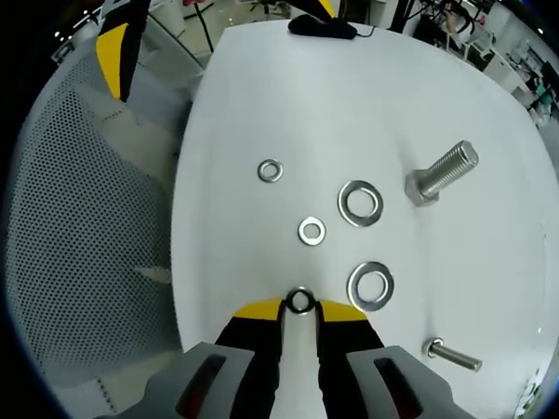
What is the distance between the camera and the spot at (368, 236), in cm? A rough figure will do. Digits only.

13

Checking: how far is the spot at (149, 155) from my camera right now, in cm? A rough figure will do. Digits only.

15

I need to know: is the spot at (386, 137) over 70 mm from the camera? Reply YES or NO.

YES

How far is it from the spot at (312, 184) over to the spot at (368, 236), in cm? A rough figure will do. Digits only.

6

